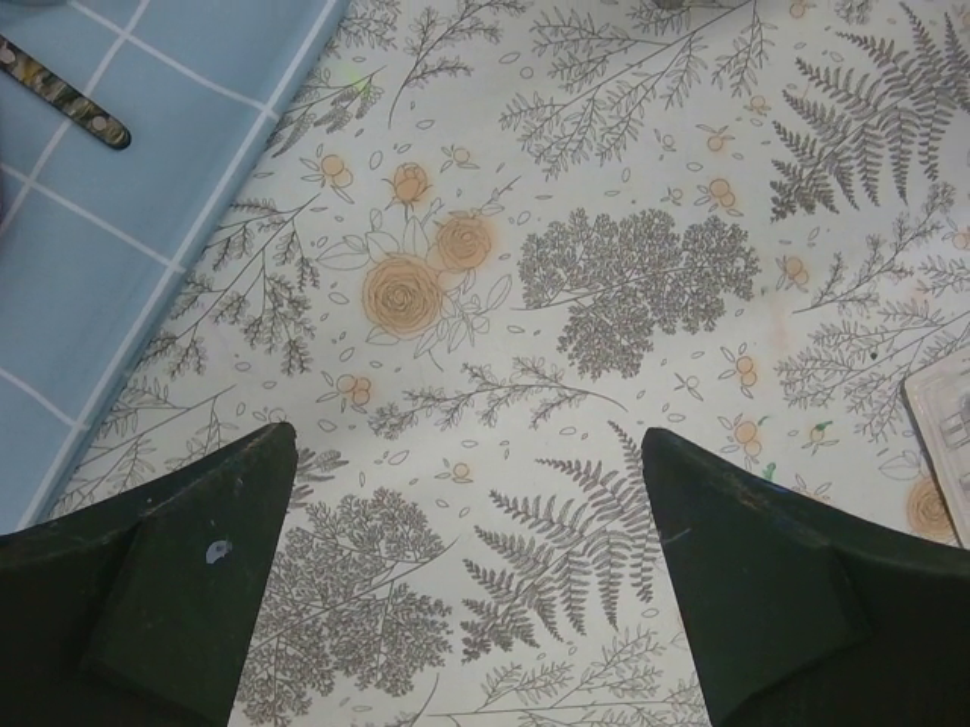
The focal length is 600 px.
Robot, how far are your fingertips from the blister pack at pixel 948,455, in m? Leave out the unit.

0.331

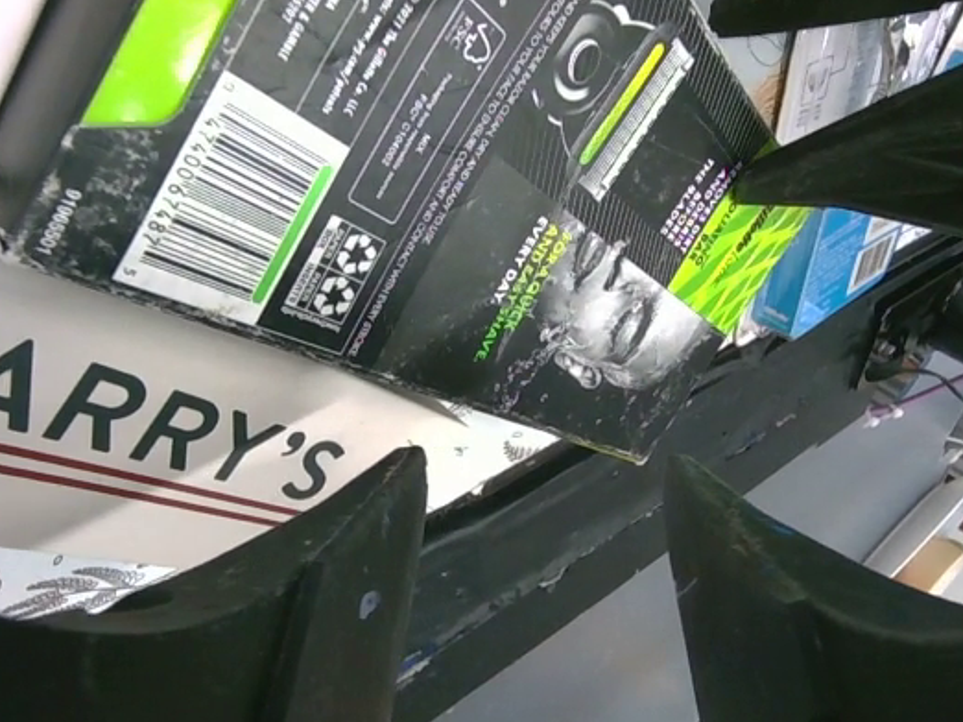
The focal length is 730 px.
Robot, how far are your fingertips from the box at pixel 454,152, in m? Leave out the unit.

0.064

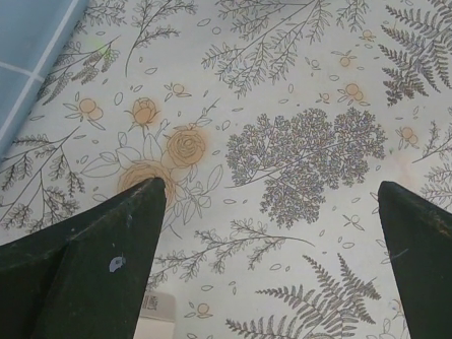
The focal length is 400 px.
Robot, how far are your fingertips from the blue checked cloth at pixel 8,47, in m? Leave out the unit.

0.226

